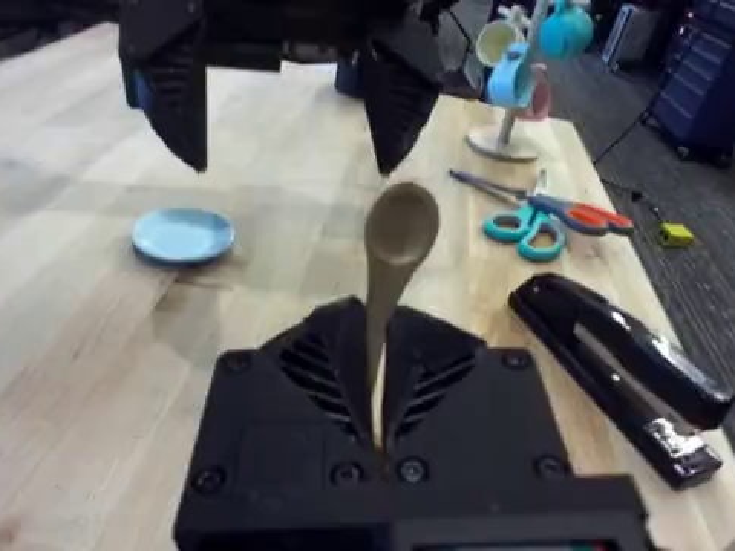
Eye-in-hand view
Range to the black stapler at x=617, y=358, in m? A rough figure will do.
0.38

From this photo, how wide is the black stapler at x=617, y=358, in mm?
64

